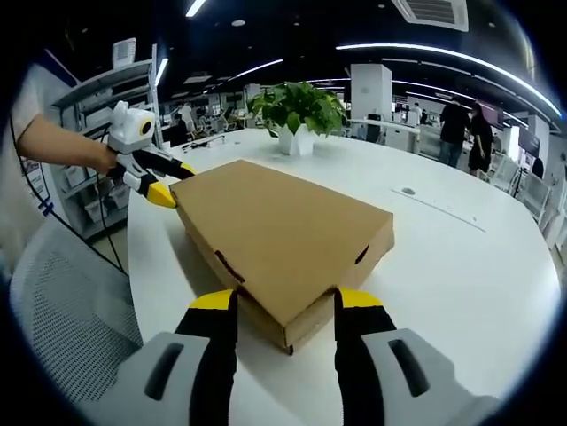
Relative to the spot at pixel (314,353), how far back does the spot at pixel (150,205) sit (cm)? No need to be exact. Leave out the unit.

28

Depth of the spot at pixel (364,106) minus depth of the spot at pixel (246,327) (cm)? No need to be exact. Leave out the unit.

414

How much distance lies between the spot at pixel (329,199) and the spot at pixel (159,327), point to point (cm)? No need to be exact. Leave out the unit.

25

